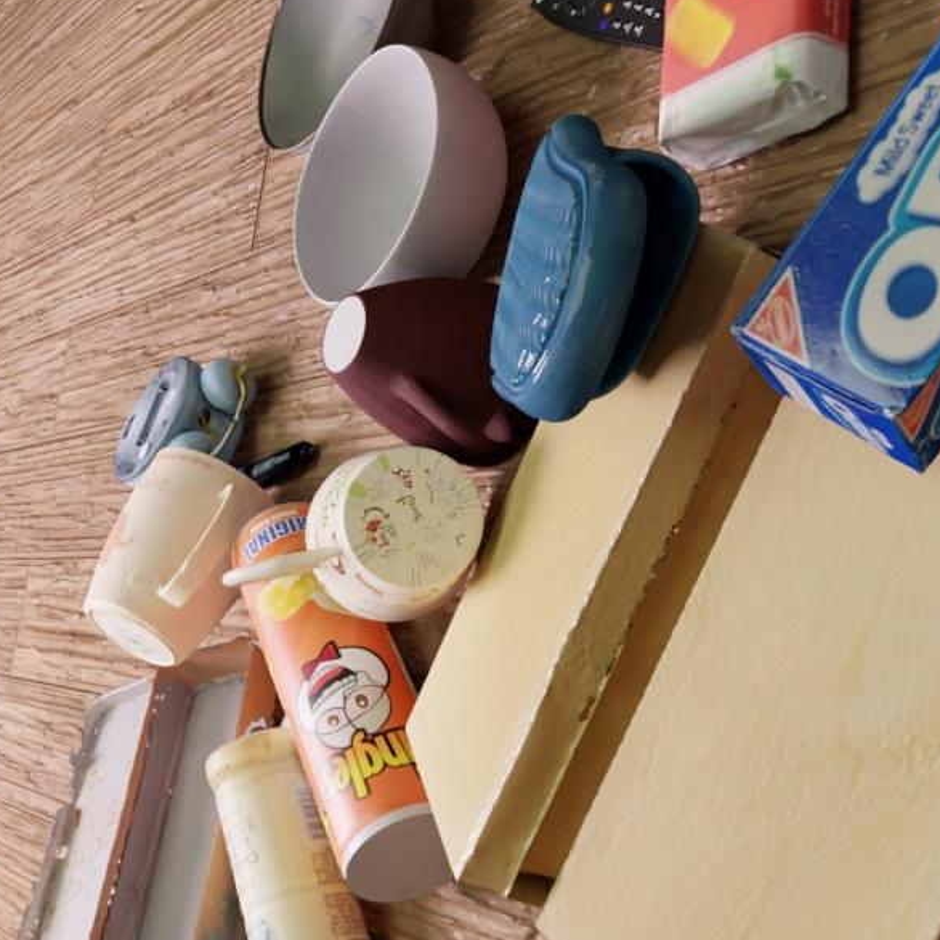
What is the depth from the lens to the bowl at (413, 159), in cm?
74.2
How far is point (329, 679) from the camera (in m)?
0.68
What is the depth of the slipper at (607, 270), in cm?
50.9
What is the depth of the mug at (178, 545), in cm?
82.1
